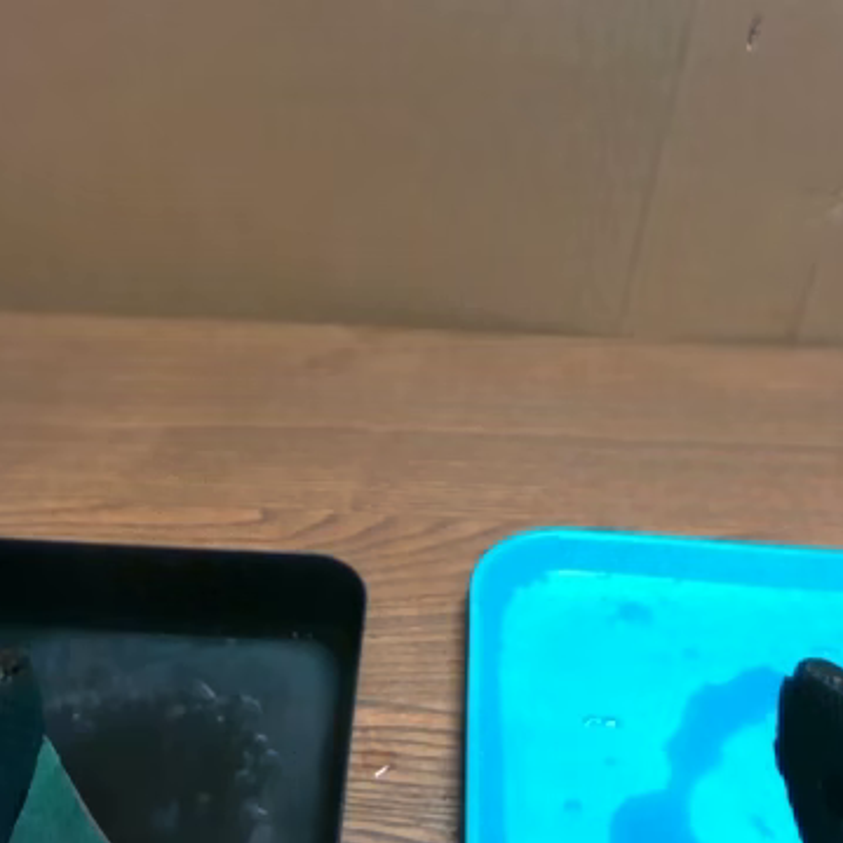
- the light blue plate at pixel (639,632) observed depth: 33.3 centimetres
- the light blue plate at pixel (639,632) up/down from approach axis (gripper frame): 15.6 centimetres down
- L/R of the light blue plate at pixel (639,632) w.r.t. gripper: Right
